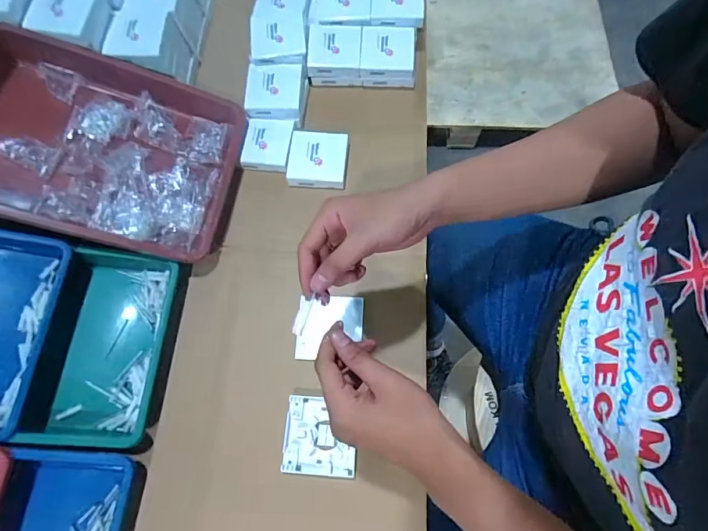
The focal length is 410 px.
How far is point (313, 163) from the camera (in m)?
0.615
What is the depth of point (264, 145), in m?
0.634
